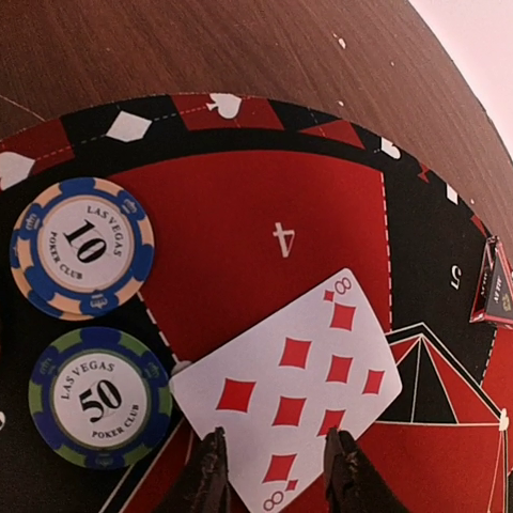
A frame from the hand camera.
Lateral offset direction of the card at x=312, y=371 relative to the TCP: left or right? right
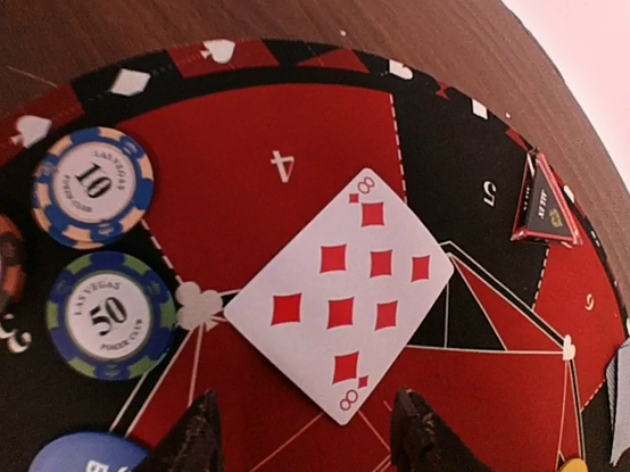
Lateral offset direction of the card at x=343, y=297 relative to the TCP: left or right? right
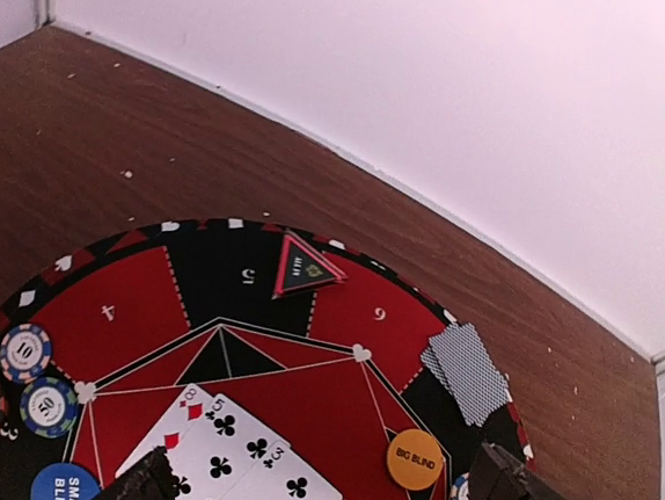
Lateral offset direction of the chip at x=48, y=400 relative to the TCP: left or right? left
